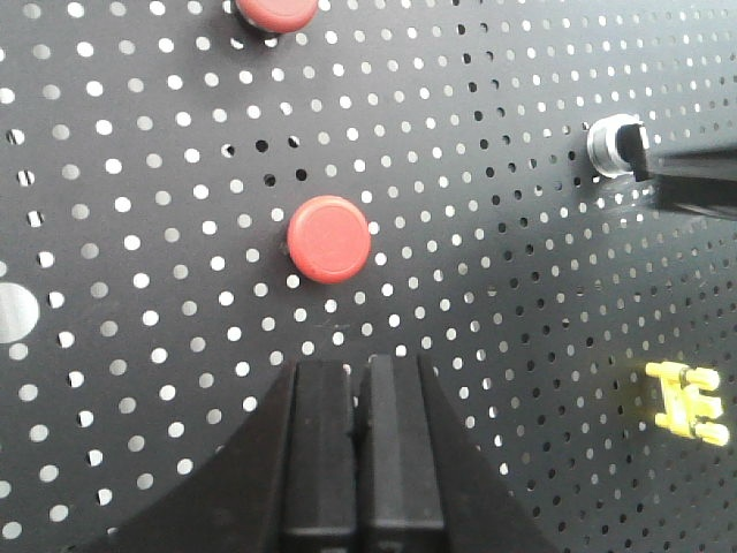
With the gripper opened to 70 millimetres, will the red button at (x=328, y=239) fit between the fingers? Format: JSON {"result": true}
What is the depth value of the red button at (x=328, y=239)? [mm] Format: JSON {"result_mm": 248}
